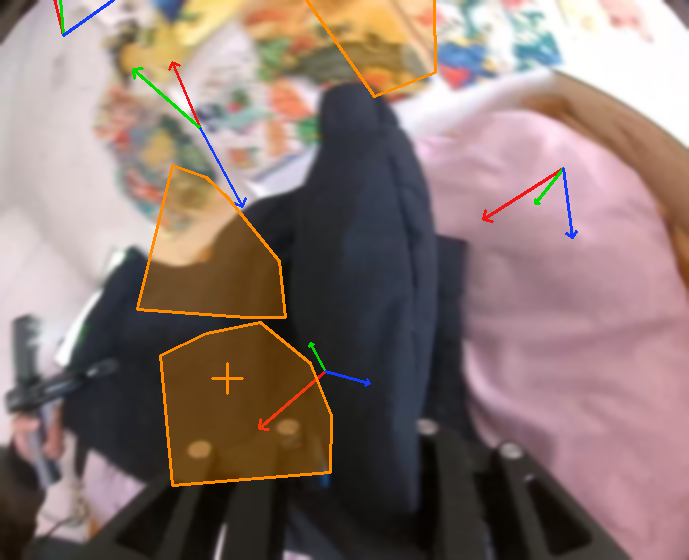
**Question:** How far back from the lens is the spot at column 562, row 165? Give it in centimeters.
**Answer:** Approximately 22.2cm.

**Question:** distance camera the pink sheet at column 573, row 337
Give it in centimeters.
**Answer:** Somewhere near 16.8cm.

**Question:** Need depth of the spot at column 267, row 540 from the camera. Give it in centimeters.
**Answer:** That's 3.5cm.

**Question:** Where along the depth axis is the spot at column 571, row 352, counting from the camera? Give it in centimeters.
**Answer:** Roughly 16.3cm from the viewpoint.

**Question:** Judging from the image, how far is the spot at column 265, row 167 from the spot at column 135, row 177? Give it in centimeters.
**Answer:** It's about 53.9cm.

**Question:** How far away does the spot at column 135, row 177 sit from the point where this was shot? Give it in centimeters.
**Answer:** 77.1cm from the camera.

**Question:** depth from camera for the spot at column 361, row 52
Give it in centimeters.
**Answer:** Looks like 43.1cm.

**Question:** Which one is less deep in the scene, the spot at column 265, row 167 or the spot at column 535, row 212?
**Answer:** The spot at column 535, row 212, by the look of it.

